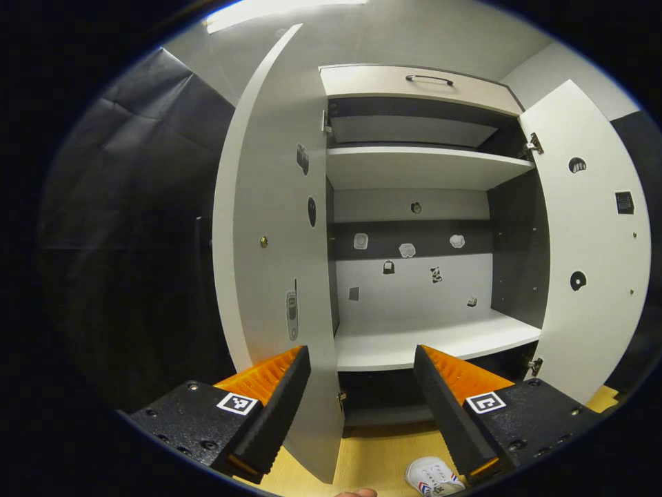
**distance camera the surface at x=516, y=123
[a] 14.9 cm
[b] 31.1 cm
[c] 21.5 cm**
[b] 31.1 cm

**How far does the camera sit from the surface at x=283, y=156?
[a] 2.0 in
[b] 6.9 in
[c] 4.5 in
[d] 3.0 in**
[b] 6.9 in

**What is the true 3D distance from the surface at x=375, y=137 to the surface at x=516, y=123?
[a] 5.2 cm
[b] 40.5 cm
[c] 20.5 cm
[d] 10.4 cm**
[b] 40.5 cm

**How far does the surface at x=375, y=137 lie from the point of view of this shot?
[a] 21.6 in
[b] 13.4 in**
[a] 21.6 in

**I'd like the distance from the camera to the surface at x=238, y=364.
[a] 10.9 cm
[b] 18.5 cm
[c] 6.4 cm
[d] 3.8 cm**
[a] 10.9 cm

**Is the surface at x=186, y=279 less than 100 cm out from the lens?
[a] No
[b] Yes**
[b] Yes

